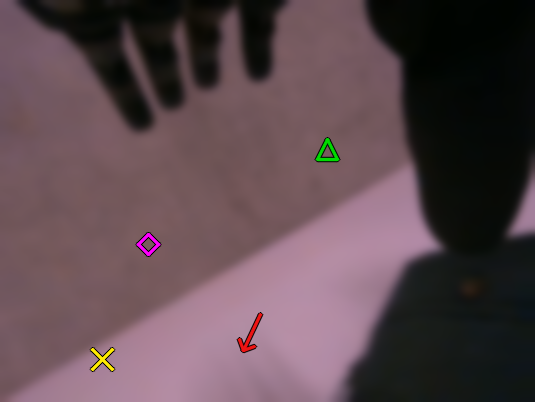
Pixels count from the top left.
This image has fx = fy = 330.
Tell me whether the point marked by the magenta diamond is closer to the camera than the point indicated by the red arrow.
No
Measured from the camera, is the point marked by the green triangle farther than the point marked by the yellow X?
Yes
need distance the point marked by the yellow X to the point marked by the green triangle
60.3 centimeters
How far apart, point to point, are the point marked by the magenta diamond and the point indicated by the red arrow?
31.4 centimeters
